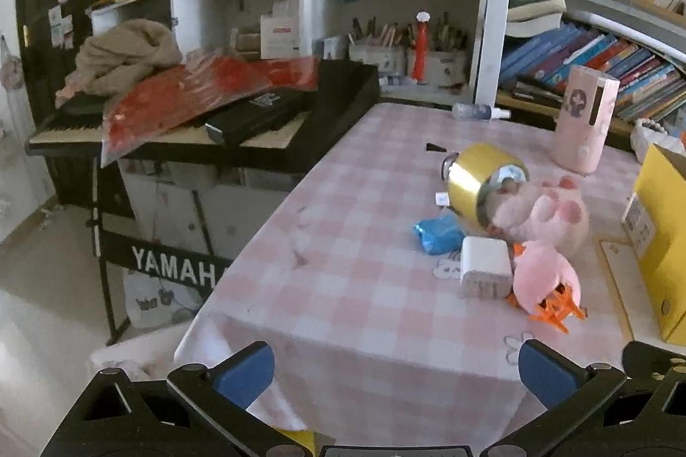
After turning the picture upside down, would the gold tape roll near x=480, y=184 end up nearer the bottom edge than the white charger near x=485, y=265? yes
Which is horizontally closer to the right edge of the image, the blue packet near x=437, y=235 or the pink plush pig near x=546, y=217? the pink plush pig
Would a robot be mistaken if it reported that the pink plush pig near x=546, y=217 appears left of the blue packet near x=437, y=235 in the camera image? yes
